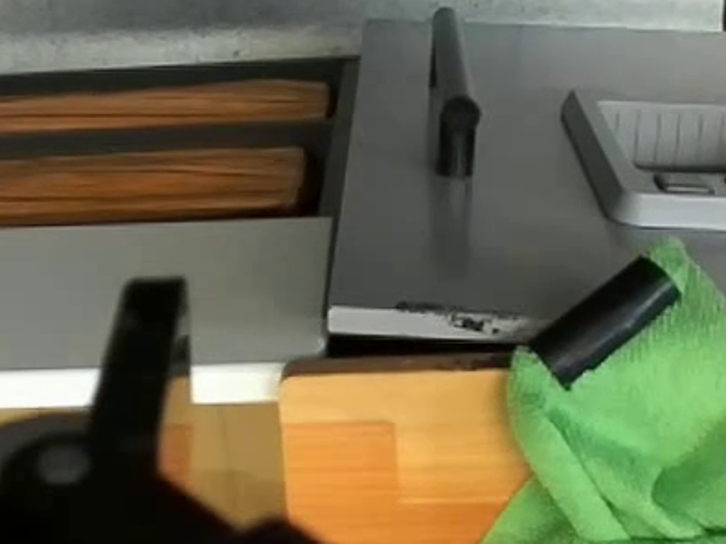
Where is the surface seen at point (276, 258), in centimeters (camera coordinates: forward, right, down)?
(53.5, -3.4, -0.6)

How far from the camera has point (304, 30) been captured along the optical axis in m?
0.962

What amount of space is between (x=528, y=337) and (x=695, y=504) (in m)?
0.072

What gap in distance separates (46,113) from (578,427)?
547mm

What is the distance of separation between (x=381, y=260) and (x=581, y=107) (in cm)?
20.2

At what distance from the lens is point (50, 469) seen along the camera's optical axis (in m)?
0.112

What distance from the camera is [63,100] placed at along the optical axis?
0.890m

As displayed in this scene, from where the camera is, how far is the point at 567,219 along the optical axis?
53.4 cm

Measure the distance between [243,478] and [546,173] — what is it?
18.6 cm

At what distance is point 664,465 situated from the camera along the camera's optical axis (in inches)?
16.68

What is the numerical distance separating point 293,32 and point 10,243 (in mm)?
446

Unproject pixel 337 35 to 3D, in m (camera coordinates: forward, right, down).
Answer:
(0.963, -0.019, -0.171)

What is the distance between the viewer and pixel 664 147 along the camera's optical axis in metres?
0.621

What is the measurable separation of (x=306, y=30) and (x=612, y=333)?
588 millimetres

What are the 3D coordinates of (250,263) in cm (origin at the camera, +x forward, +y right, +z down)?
(52.7, -4.4, -0.4)

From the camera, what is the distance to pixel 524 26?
910 millimetres

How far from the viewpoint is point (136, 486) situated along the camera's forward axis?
0.356 ft

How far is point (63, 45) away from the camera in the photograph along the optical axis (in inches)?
38.42
